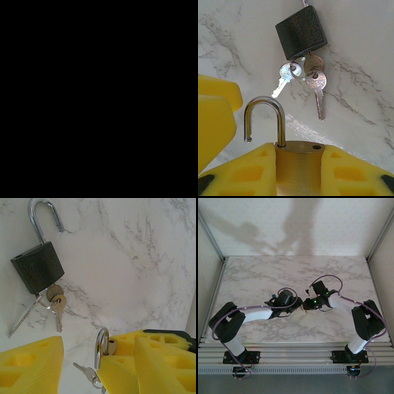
Getting the TCP in line with the unlocked black padlock seen at column 301, row 33 takes 0.00 m right and 0.05 m up.
Seen from the hand camera, aiming at the key seen at column 317, row 89 calls for a shift up.
From the hand's current position, the key seen at column 317, row 89 is to the right.
To be level with the unlocked black padlock seen at column 301, row 33, the gripper must still advance 0.06 m.
Along the gripper's pointing direction, the key seen at column 317, row 89 lies ahead of the fingertips by 0.05 m.
